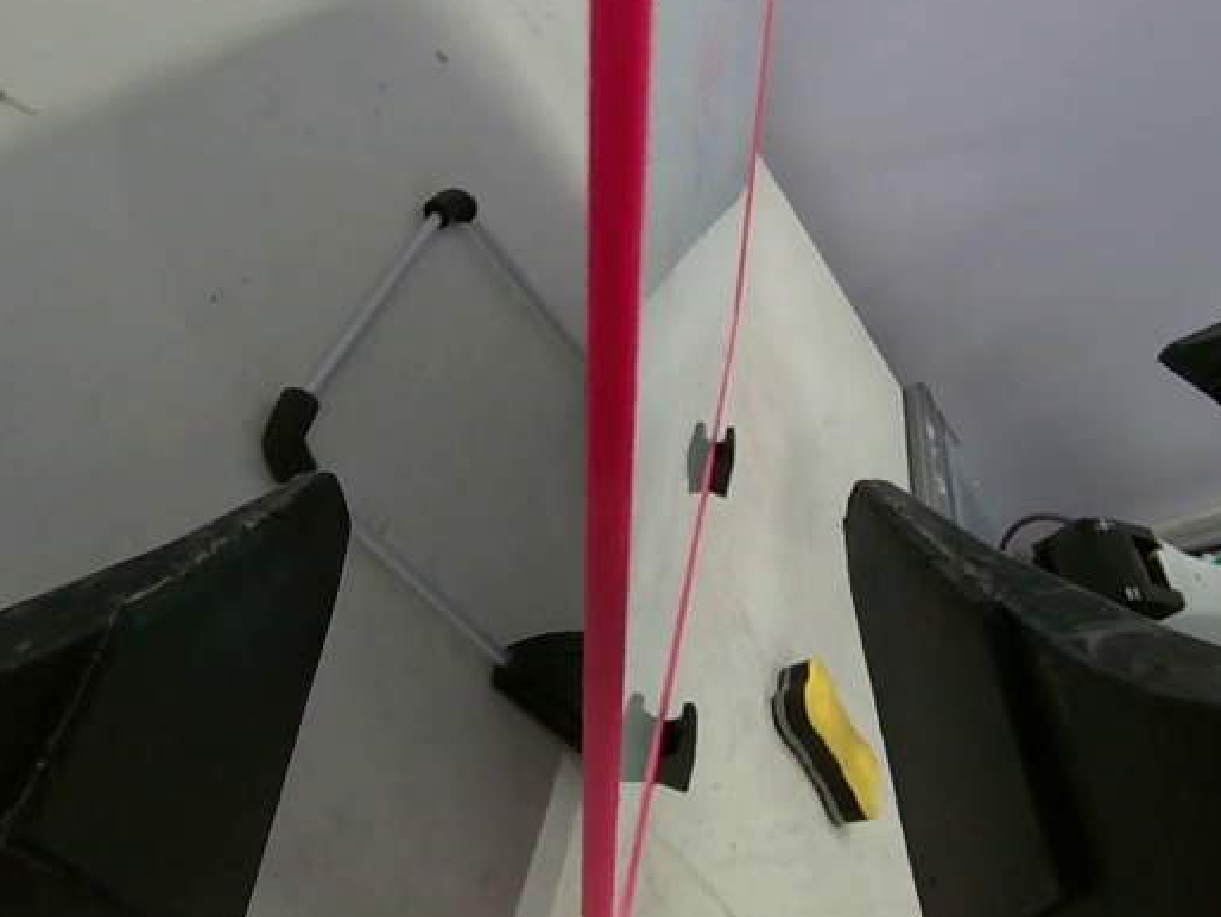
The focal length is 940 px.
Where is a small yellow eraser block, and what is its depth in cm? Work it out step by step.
Location: (813, 721)
Edges: (784, 669), (871, 819)
Apparent size = sqrt((871 - 784)^2 + (819 - 669)^2) = 173 px
Physical size: about 7.7 cm
Distance = focal length * physical size / apparent size = 940 * 7.7 / 173 = 41.8 cm
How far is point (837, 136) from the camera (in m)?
0.825
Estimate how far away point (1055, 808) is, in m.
0.076
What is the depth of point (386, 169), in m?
0.332
